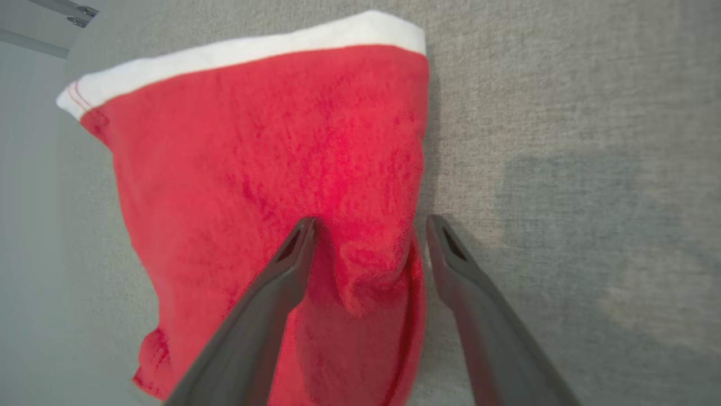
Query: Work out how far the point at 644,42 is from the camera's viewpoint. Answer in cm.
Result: About 8.4 cm.
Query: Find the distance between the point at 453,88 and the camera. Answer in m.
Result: 0.109 m, roughly.
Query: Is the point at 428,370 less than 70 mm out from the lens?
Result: No.
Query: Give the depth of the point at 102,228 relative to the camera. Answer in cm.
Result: Roughly 24.8 cm.
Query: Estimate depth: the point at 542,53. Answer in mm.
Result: Depth: 96 mm.
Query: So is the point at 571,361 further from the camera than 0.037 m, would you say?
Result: Yes.
